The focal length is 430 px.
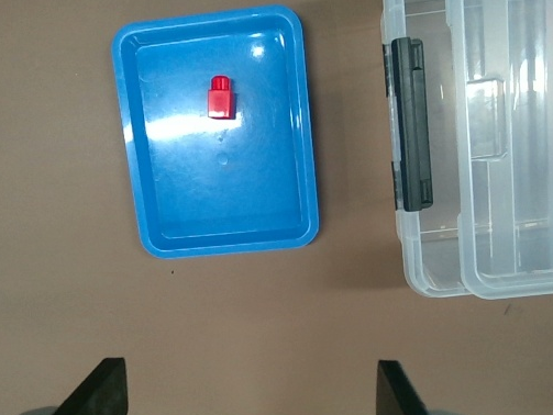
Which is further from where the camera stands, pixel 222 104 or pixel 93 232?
pixel 93 232

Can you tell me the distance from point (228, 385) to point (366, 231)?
0.336m

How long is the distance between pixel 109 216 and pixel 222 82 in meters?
0.267

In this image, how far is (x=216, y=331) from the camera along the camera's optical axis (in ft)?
2.197

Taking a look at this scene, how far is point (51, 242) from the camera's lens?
66.3 cm

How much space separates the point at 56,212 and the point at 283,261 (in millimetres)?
358

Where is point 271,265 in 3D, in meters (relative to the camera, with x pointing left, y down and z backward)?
(0.008, 0.089, -0.650)

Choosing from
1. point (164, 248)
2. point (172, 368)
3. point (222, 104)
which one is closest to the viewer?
point (222, 104)

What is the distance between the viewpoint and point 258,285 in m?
0.656

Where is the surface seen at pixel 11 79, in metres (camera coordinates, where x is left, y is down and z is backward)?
(0.390, -0.188, -0.632)

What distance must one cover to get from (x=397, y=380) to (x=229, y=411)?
0.636m

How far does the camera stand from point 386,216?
63.2cm

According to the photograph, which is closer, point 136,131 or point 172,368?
point 136,131

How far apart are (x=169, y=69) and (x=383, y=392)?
0.576 m

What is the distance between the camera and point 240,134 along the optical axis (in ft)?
2.054

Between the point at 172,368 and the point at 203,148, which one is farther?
the point at 172,368

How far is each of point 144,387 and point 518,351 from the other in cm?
60.1

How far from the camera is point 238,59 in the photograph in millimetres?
611

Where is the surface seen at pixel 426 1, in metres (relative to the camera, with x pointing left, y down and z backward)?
(-0.198, -0.273, -0.571)

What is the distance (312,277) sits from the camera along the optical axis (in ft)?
2.132

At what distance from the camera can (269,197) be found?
636mm

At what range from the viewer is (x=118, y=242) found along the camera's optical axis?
65.8cm

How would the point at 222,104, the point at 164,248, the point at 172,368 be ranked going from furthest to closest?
the point at 172,368 → the point at 164,248 → the point at 222,104
